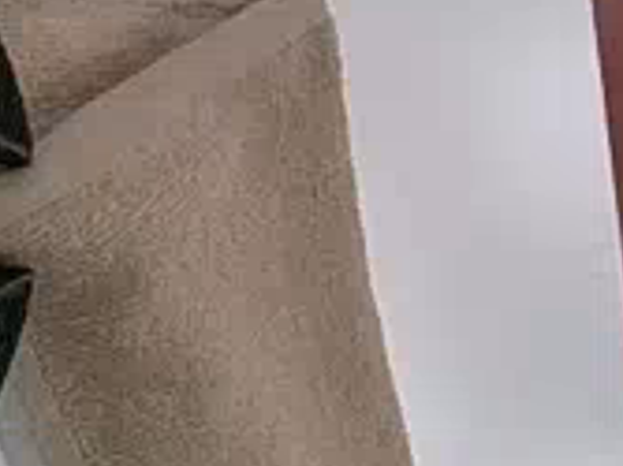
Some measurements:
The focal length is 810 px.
Is the gap between the camera and the spot at pixel (x=501, y=426) smaller than 0.6m? Answer yes or no.
Yes.

What's the spatial distance between the spot at pixel (x=501, y=426) and the spot at pixel (x=479, y=132), in m? Digits only.
0.164

What depth does the camera see the spot at pixel (x=236, y=61) at, in m? Digits only.
0.285

